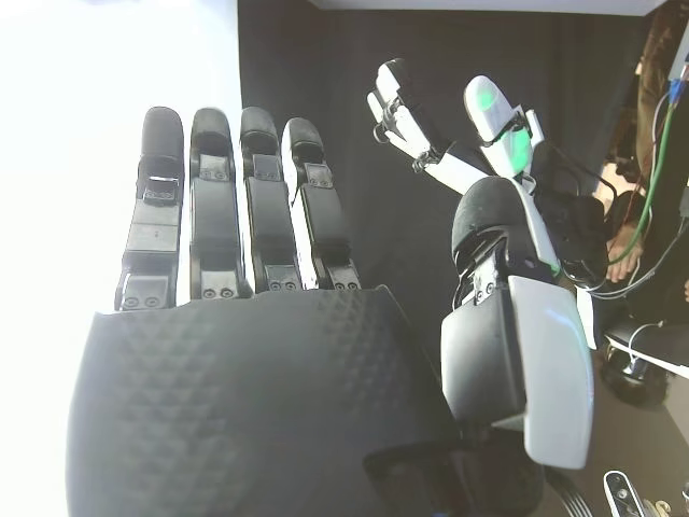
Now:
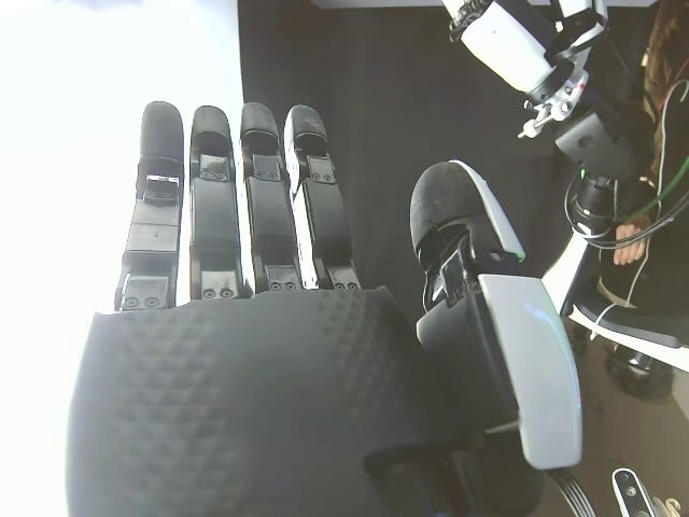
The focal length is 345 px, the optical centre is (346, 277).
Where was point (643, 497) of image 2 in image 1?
[633, 498]
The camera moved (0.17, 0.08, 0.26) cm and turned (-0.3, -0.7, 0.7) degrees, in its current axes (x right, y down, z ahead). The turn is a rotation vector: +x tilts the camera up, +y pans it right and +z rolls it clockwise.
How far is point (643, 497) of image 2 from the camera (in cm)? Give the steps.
Same point in image 1: (633, 498)
Lens distortion: too large to triangulate
Depth ≈ 26.0 cm
